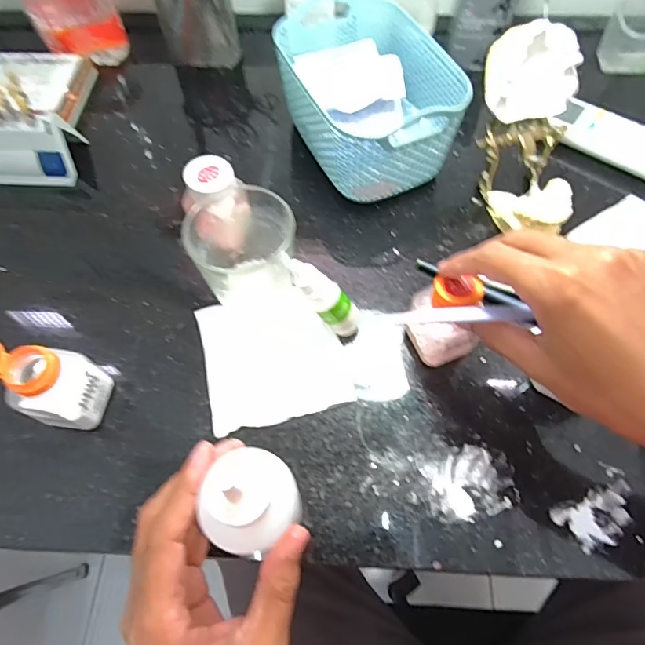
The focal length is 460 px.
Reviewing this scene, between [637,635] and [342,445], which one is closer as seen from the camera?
[342,445]

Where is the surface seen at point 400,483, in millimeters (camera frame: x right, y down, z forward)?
(52, 107, 305)

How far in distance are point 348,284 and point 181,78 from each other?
362 mm

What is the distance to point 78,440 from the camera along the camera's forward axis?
12.69 inches

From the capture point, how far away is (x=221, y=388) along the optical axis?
337 millimetres

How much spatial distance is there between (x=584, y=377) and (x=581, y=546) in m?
0.138

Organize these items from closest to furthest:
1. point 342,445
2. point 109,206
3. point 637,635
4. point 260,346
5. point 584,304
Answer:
point 584,304, point 342,445, point 260,346, point 637,635, point 109,206

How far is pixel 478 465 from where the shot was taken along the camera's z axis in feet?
1.017

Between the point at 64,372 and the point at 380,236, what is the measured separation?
0.261 meters

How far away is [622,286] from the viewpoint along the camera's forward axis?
0.680 ft

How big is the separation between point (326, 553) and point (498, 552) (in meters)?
0.107

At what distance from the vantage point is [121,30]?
0.533 m

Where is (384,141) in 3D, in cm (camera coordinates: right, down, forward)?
(4.6, -13.4, 34.0)

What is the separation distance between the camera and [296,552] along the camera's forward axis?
0.226 meters

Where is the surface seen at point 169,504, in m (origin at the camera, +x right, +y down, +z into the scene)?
(-0.073, 0.087, 0.219)

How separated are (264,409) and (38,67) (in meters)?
0.437

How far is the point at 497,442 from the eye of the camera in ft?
1.041

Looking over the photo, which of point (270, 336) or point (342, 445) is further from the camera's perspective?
point (270, 336)

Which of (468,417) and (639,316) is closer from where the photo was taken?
(639,316)

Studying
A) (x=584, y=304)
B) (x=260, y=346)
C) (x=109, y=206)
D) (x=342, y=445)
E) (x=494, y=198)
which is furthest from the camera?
(x=109, y=206)

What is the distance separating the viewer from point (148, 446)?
1.056 feet

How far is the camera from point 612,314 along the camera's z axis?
204 mm

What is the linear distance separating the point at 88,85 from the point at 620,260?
52.1 centimetres
